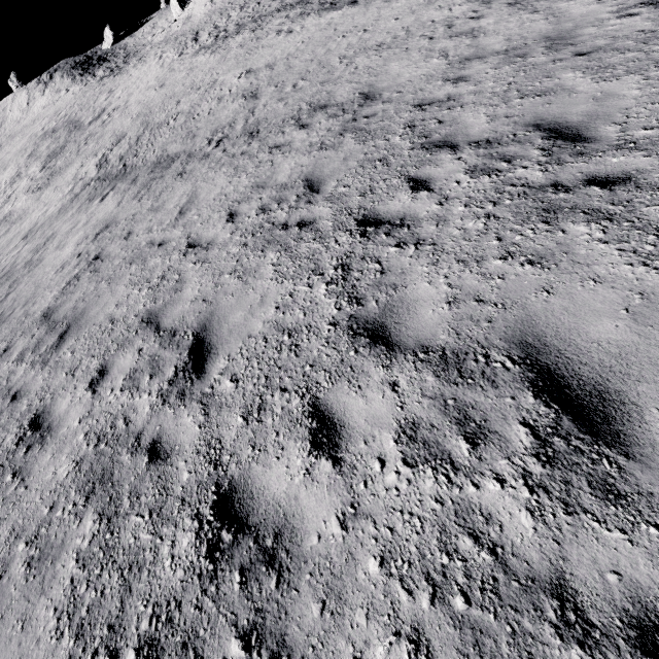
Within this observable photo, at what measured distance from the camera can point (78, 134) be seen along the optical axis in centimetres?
2766

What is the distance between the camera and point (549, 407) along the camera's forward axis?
7.96 feet

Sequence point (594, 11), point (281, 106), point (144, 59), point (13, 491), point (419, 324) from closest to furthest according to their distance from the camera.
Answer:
1. point (419, 324)
2. point (13, 491)
3. point (594, 11)
4. point (281, 106)
5. point (144, 59)

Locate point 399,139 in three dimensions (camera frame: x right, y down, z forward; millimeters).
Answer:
(1363, -3725, 6461)

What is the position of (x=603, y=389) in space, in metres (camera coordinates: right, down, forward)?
(1.97, 0.43, 2.36)

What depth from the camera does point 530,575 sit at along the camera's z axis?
190cm

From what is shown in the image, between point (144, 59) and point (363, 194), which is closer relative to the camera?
point (363, 194)

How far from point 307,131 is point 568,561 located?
390 inches

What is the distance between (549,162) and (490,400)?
3569mm

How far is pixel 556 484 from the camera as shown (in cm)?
212

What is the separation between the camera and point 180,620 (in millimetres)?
2418

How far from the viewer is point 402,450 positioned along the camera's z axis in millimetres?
2635

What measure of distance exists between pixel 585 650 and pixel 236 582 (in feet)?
7.06

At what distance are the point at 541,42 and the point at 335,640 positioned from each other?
1025 cm

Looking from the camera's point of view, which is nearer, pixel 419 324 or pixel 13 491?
pixel 419 324

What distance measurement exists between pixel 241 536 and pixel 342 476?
951 mm

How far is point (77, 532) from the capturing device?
329cm

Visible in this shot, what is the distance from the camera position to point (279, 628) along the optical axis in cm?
217

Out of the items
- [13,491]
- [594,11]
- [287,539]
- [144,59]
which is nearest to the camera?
[287,539]

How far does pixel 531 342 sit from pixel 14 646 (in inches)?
197

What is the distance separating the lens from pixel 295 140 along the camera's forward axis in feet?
29.0

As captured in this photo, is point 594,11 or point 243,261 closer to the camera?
point 243,261

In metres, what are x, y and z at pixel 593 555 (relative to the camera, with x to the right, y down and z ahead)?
(1.49, 1.27, 1.85)
